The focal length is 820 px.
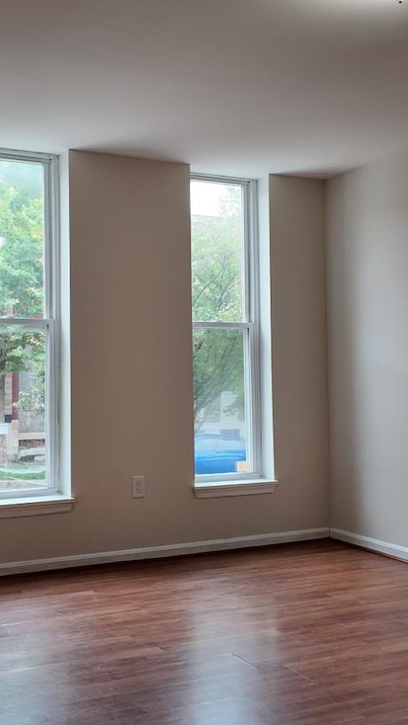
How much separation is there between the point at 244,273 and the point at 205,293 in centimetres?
34

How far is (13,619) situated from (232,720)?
145cm

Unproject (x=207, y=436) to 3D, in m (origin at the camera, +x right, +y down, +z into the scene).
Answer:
(0.02, 0.49, 5.42)

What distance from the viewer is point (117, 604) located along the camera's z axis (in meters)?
3.95

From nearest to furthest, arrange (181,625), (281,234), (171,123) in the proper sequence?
(181,625) → (171,123) → (281,234)

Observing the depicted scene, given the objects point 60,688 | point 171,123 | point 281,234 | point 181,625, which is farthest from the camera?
point 281,234

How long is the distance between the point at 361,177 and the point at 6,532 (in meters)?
3.13

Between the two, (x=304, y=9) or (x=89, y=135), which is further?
(x=89, y=135)

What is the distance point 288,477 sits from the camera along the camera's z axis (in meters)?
5.53

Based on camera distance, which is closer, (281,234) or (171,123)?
(171,123)

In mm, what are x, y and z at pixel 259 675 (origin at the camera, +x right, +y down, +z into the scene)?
(199, 1132, 2993)

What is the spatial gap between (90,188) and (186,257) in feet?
2.51

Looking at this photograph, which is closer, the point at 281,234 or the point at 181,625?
the point at 181,625

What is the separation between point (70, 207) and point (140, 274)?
0.60 metres

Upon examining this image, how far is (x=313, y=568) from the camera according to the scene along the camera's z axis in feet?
15.5

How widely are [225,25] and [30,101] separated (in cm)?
123

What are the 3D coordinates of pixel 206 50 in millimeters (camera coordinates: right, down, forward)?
(12, -1321, 3431)

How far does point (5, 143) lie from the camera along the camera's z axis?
4.67m

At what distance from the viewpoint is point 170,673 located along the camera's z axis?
9.88 ft

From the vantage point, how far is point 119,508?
16.1ft

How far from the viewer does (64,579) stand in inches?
176

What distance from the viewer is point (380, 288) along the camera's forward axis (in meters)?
5.16

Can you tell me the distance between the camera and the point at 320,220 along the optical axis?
570 centimetres
